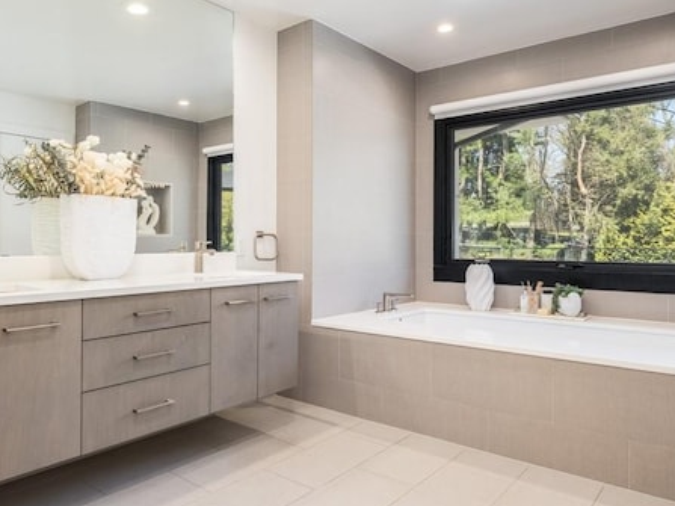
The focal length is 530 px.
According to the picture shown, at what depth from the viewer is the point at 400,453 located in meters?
2.51

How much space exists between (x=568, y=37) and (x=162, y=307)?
301 cm

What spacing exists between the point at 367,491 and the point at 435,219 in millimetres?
2396

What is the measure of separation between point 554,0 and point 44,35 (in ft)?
8.48

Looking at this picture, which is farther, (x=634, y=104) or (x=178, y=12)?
(x=634, y=104)

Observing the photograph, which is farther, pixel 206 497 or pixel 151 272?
pixel 151 272

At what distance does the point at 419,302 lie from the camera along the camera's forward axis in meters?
4.10

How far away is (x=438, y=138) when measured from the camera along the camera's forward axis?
4087 millimetres

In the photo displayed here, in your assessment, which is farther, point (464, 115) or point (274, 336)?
point (464, 115)

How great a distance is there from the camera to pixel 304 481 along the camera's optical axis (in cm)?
219

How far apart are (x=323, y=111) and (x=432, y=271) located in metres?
1.56

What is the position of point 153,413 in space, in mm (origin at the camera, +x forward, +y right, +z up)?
(2057, -731, -634)

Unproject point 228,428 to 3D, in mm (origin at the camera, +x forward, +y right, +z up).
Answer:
(2775, -578, -927)

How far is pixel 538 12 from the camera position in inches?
123

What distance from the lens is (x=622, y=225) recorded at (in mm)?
3435

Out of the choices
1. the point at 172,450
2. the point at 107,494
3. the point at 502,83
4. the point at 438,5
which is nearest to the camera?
the point at 107,494

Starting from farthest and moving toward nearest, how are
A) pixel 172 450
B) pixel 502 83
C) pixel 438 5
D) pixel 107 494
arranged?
pixel 502 83 > pixel 438 5 > pixel 172 450 > pixel 107 494

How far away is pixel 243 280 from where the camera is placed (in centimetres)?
248

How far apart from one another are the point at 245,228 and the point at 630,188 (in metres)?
2.38

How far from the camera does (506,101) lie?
3.70 m

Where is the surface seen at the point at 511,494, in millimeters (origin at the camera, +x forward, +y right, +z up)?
(2138, 679, -952)

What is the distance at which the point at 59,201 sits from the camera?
221cm

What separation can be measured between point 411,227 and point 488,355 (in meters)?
1.72
